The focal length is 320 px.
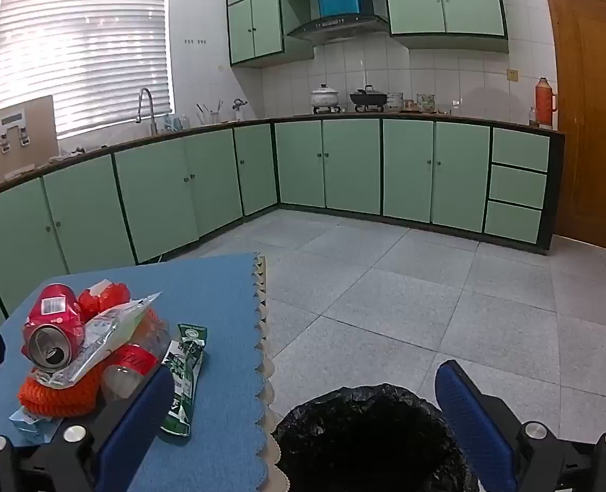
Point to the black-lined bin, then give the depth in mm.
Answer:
(373, 475), 528 mm

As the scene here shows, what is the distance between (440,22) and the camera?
160.0 centimetres

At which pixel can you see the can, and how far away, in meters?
(52, 328), 0.254 meters

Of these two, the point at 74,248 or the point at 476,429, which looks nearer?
the point at 476,429

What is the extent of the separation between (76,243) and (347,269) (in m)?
1.48

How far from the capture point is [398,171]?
2.09m

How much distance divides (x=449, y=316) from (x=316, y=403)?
0.91 m

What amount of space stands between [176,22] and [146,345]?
285.9 cm

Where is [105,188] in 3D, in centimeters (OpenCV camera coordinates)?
(-108.8, -33.7, 153.4)

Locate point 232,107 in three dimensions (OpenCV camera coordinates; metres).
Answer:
(-0.663, -1.308, 2.798)

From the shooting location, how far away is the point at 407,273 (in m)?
1.60

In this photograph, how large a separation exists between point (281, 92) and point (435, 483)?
3269mm

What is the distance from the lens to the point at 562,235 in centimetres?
191.6

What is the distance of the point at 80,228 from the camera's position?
1445mm

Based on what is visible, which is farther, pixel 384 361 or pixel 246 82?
pixel 246 82

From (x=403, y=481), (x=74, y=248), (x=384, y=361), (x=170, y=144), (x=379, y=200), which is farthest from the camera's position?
(x=379, y=200)

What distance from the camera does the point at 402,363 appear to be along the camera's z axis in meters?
1.01

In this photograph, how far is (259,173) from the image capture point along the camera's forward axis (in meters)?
2.54

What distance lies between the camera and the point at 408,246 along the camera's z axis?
1.90 meters
